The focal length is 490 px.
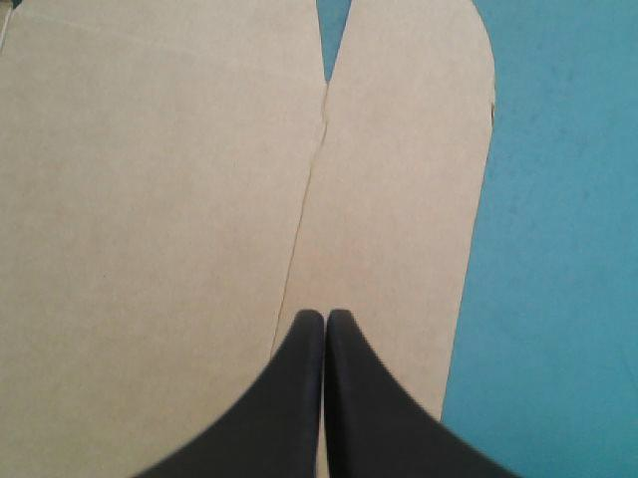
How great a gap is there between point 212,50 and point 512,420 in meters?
0.272

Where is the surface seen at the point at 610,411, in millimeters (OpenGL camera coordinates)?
(162, -109, -275)

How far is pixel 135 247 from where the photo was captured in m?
0.279

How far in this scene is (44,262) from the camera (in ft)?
0.907

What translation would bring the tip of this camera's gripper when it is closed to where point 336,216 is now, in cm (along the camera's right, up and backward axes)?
(0.9, 3.2, -16.2)

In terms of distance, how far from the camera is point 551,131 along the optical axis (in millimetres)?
293

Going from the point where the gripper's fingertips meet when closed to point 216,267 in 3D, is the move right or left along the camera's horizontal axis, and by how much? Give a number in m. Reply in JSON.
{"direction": "left", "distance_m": 0.059}

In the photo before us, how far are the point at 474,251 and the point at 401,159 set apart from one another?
0.067m

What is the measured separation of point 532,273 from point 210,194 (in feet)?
0.623

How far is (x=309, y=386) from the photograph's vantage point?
0.276 ft

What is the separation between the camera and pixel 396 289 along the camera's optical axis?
11.05 inches

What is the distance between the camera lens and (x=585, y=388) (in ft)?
0.907

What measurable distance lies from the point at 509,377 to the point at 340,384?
0.225 metres

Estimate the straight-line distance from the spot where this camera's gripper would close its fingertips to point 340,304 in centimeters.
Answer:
15.8

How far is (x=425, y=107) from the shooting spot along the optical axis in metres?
0.293

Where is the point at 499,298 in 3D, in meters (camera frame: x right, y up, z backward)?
(0.104, -0.047, -0.281)

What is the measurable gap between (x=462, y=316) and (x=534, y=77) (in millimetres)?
149

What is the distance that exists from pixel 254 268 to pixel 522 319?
0.507ft

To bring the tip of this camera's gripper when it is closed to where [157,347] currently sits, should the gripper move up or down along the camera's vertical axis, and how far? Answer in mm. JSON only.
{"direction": "down", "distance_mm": 40}

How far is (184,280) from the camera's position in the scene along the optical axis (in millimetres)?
278

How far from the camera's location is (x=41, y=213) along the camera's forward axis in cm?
27.9

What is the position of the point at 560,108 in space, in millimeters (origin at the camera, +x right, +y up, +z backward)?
(144, 64, -294)
